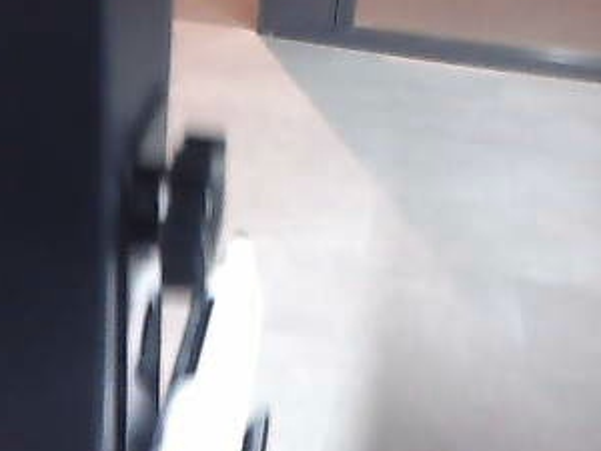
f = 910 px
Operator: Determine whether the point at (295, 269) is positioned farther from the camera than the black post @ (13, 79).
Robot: Yes
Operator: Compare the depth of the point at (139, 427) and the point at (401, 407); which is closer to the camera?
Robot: point at (139, 427)
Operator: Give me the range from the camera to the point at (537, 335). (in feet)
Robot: 5
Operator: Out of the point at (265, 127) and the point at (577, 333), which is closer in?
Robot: point at (577, 333)
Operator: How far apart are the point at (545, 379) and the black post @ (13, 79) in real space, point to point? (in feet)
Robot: 5
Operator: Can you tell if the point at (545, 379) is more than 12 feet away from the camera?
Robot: No
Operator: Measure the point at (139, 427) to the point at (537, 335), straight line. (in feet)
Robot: 5
